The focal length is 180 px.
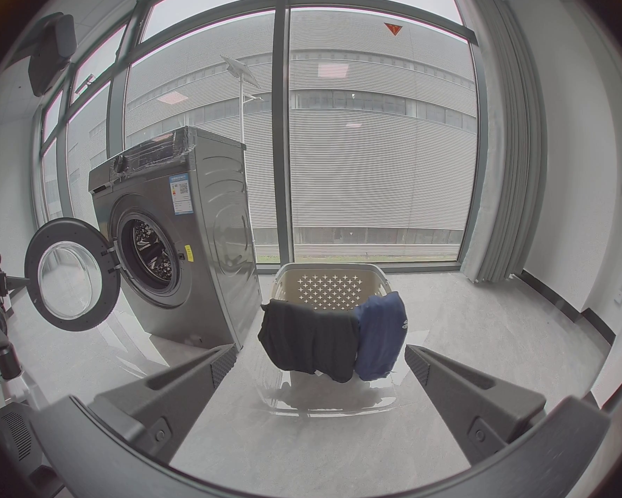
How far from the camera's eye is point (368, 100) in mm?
938

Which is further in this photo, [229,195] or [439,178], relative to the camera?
[439,178]

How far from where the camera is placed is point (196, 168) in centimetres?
43.1

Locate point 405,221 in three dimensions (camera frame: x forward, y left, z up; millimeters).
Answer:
(1241, -694, 206)

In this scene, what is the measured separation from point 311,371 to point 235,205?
25.86 inches

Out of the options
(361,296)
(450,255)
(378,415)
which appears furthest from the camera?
(450,255)

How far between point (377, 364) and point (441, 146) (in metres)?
1.41

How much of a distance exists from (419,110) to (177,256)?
1.57 m

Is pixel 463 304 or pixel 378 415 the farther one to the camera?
pixel 463 304

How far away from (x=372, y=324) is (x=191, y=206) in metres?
0.58

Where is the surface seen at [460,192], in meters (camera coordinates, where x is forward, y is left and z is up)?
(1.134, -1.159, 0.449)

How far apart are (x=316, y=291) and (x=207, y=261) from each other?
0.44 meters

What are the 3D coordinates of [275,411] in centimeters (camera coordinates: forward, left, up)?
(46.6, 12.0, -53.4)

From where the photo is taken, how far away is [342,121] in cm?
100.4

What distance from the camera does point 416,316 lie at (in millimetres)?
856

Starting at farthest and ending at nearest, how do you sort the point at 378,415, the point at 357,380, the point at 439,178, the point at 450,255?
the point at 450,255, the point at 439,178, the point at 357,380, the point at 378,415

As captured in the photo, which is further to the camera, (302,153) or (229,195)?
(302,153)

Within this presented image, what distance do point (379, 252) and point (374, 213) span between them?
0.31m

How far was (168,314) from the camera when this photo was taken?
0.61m

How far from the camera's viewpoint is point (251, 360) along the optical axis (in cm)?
66.1

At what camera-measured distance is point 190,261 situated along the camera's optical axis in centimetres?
50.7

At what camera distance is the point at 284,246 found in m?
1.16

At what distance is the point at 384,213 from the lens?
1224mm
